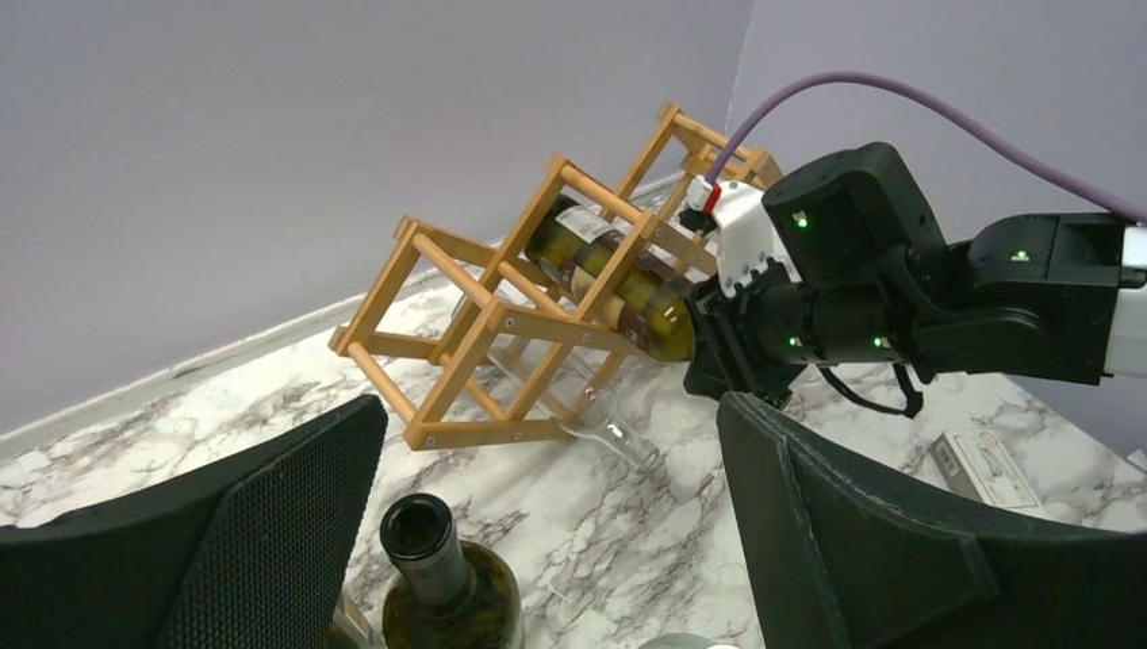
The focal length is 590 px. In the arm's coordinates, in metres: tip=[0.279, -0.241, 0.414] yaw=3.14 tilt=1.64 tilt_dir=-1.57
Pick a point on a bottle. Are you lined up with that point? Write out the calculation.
Bottle: pixel (452, 607)
Going straight down, the gripper lands: below the image
Offset right in the image ~ -0.044 m
Offset up in the image ~ 0.009 m
Image right, in the arm's axes = (cos(yaw), sin(yaw)) = (cos(3.14), sin(3.14)) = (-1.000, 0.002)
Image up, in the arm's axes = (-sin(yaw), cos(yaw)) = (-0.002, -1.000)
Move = offset right * image right + offset up * image up = -0.044 * (-1.000, 0.002) + 0.009 * (-0.002, -1.000) = (0.044, -0.009) m
Goal = tip + move = (0.279, -0.241) + (0.044, -0.009) = (0.323, -0.250) m
Length of the move = sqrt(0.044**2 + (-0.009)**2) = 0.045 m
Lined up (within 0.02 m)? 0.045 >= 0.02, so no
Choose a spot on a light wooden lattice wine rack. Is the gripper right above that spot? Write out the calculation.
Light wooden lattice wine rack: pixel (487, 317)
Going straight down, the gripper lands: below the image
Offset right in the image ~ -0.044 m
Offset up in the image ~ 0.194 m
Image right, in the arm's axes = (cos(yaw), sin(yaw)) = (cos(3.14), sin(3.14)) = (-1.000, 0.002)
Image up, in the arm's axes = (-sin(yaw), cos(yaw)) = (-0.002, -1.000)
Move = offset right * image right + offset up * image up = -0.044 * (-1.000, 0.002) + 0.194 * (-0.002, -1.000) = (0.044, -0.194) m
Goal = tip + move = (0.279, -0.241) + (0.044, -0.194) = (0.323, -0.435) m
Length of the move = sqrt(0.044**2 + (-0.194)**2) = 0.199 m
Lined up (within 0.02 m)? 0.199 >= 0.02, so no
